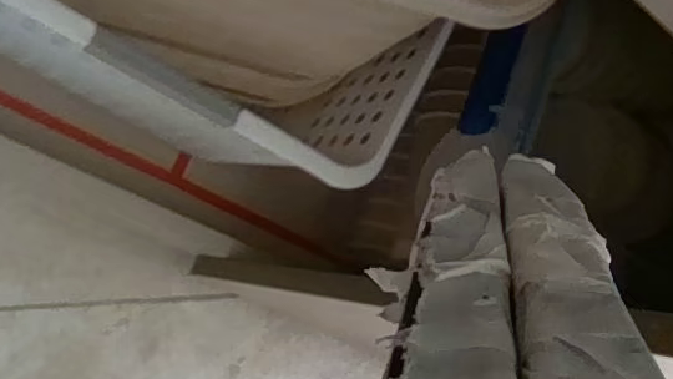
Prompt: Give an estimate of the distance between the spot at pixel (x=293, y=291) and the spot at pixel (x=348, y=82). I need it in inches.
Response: Roughly 5.8 in.

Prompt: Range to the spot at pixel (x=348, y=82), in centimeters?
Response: Roughly 54.7 cm.

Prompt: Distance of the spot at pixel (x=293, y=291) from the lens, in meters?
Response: Roughly 0.490 m.

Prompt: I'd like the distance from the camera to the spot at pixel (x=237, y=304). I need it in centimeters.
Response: Roughly 72.4 cm.

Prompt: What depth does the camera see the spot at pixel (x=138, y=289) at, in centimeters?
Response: Roughly 68.2 cm.

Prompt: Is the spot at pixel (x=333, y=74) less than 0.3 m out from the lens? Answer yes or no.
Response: No.

